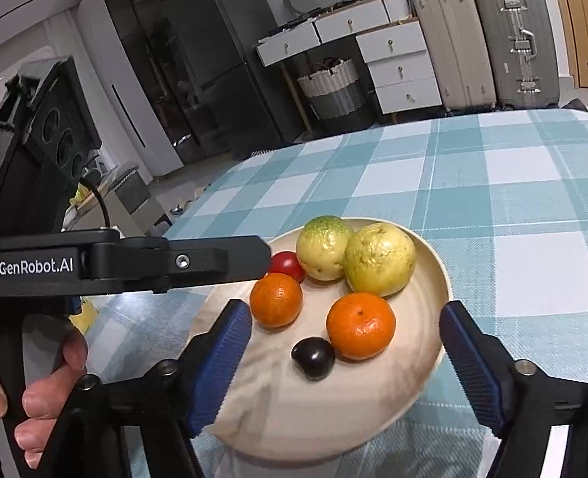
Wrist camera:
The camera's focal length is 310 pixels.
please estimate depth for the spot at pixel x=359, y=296 17.5 centimeters
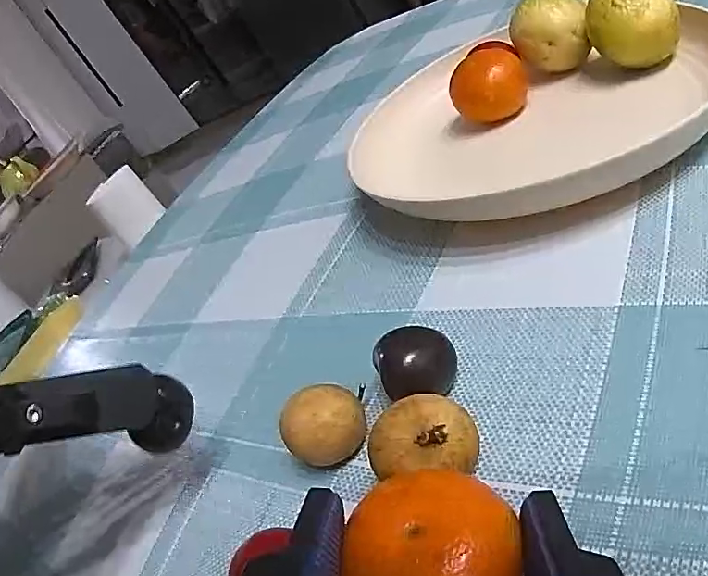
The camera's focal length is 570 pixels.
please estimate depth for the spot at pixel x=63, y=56 292.7 centimeters
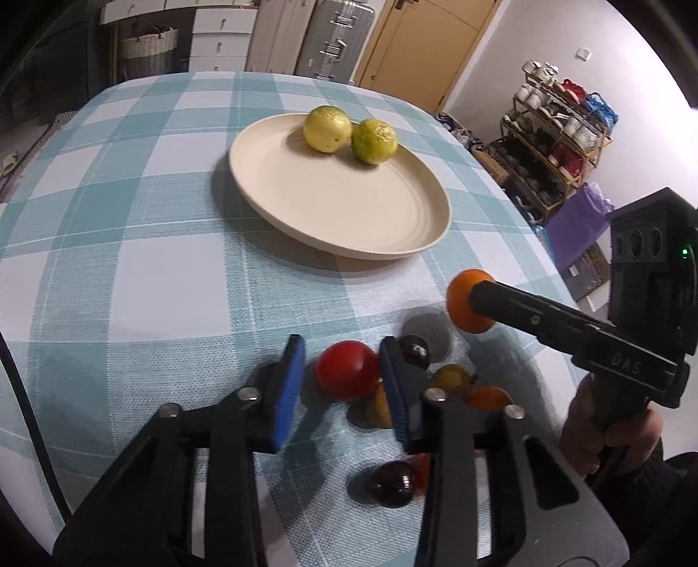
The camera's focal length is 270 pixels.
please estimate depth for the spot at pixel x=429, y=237 20.9 centimeters
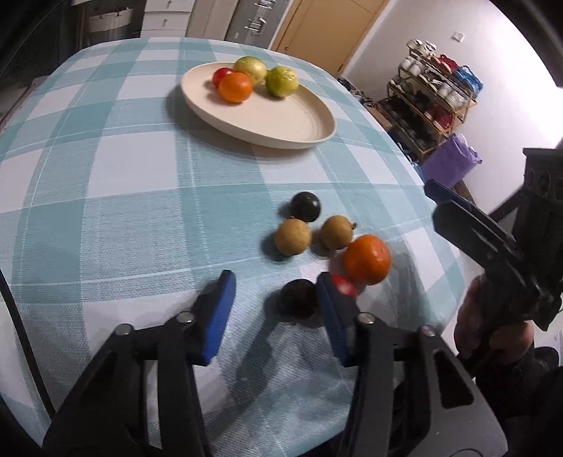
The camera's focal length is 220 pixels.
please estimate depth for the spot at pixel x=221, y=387 9.3 centimeters
